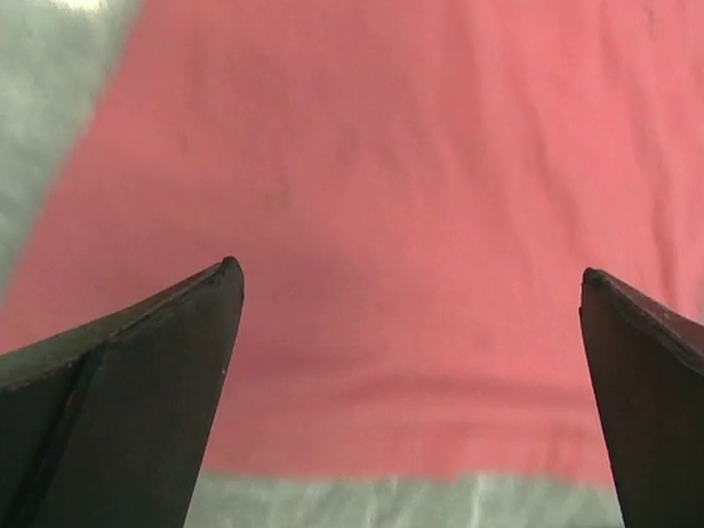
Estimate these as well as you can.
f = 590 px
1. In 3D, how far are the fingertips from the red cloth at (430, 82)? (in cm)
Approximately 20.8 cm.
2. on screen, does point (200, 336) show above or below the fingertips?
Below.
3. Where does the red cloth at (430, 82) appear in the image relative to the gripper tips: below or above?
Above.
